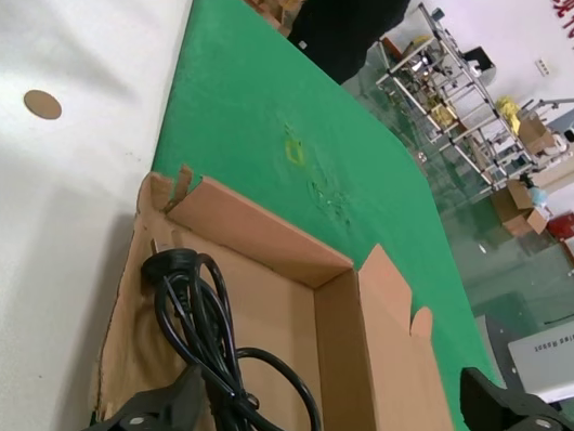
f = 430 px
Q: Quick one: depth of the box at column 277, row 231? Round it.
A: 35 cm
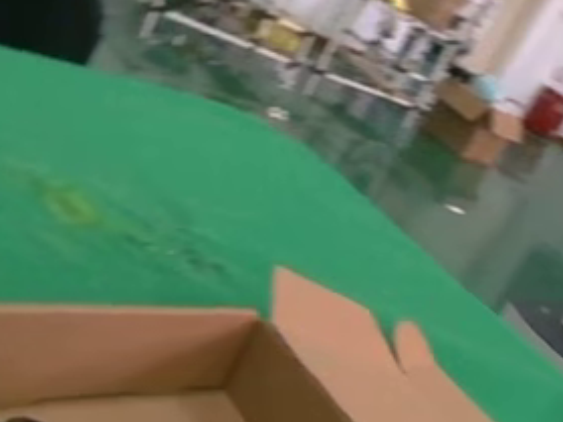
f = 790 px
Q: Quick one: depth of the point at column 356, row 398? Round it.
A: 44 cm
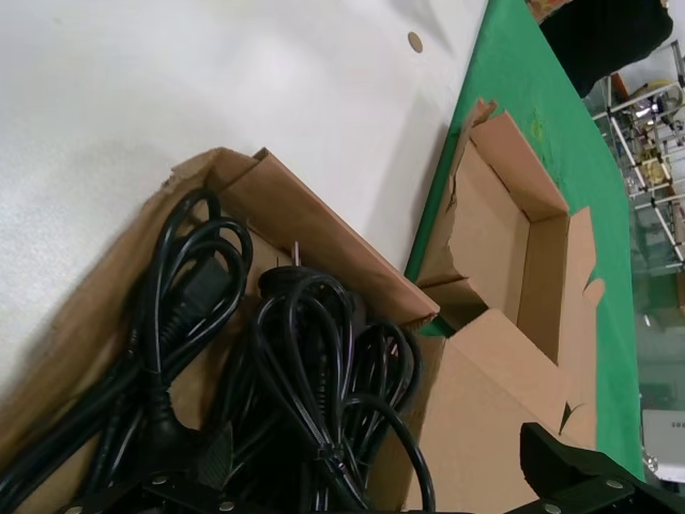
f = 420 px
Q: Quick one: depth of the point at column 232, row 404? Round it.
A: 23 cm
